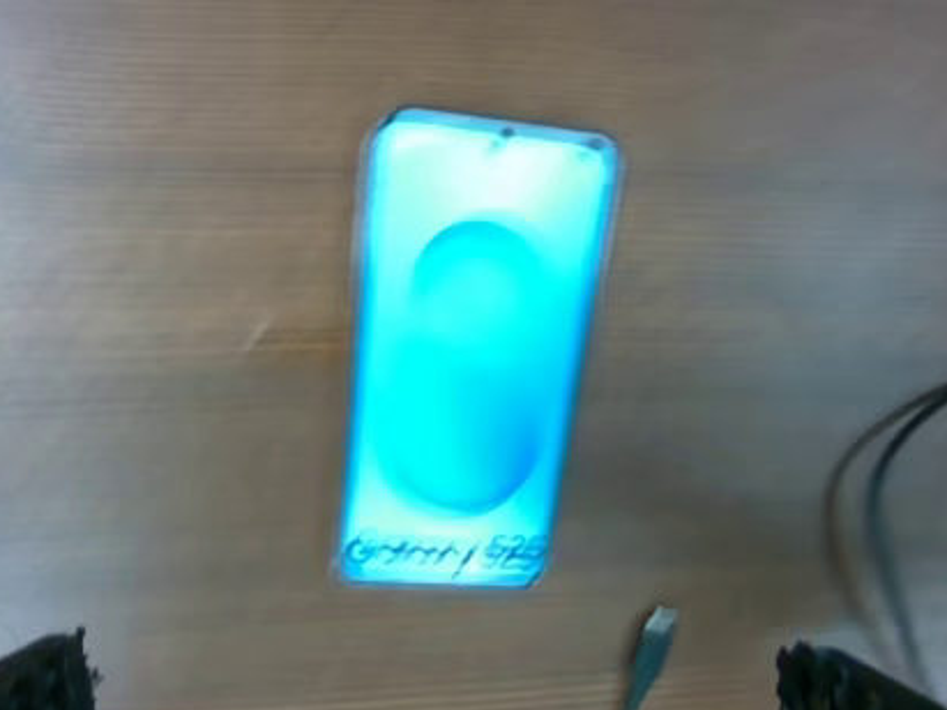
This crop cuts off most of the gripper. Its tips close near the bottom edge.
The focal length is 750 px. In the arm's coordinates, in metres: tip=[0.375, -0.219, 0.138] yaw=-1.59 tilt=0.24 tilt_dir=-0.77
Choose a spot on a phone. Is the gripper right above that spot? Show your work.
Phone: pixel (485, 187)
Spot straight below the gripper: (374, 399)
Error right in the image: about 0.033 m
Error up in the image: about 0.062 m
Image right, in the arm's axes = (cos(yaw), sin(yaw)) = (cos(-1.59), sin(-1.59)) = (-0.019, -1.000)
Image up, in the arm's axes = (-sin(yaw), cos(yaw)) = (1.000, -0.019)
Move = error right * image right + error up * image up = 0.033 * (-0.019, -1.000) + 0.062 * (1.000, -0.019) = (0.061, -0.034) m
Goal = tip + move = (0.375, -0.219) + (0.061, -0.034) = (0.436, -0.253) m
Distance to move = sqrt(0.061^2 + (-0.034)^2) = 0.070 m
Lined up (within 0.02 m)? 0.070 >= 0.02, so no
